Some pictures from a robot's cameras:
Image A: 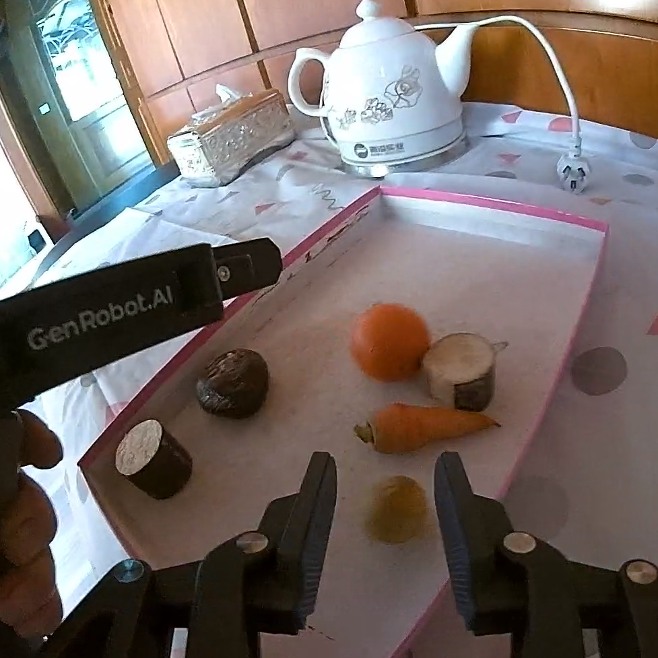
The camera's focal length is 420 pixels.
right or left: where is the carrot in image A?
Right
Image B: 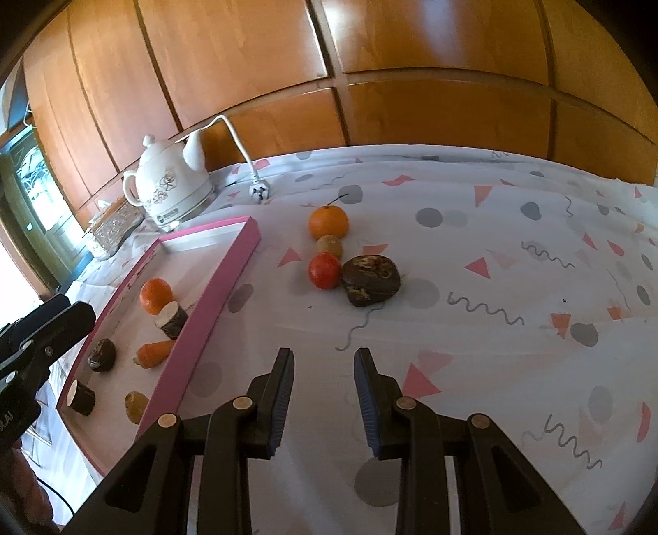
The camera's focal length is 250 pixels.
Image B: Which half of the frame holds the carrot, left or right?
Left
